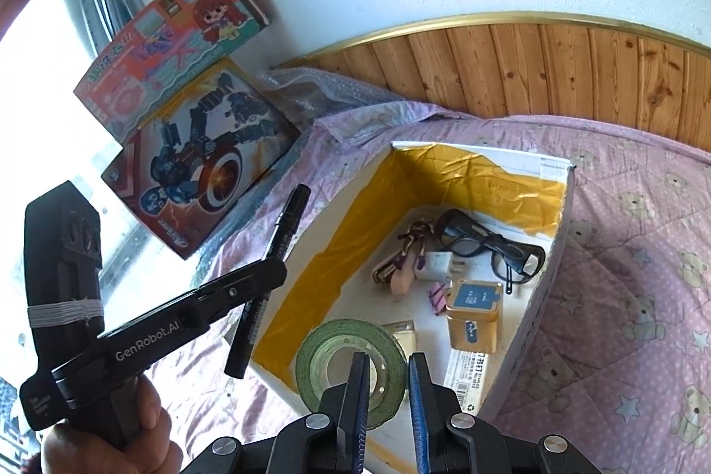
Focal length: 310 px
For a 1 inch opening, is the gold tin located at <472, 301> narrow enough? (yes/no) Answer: No.
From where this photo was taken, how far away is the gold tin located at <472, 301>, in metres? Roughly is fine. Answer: 0.26 metres.
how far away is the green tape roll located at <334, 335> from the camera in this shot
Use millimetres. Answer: 130 millimetres.
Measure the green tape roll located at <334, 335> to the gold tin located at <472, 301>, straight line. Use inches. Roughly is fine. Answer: 7 inches.
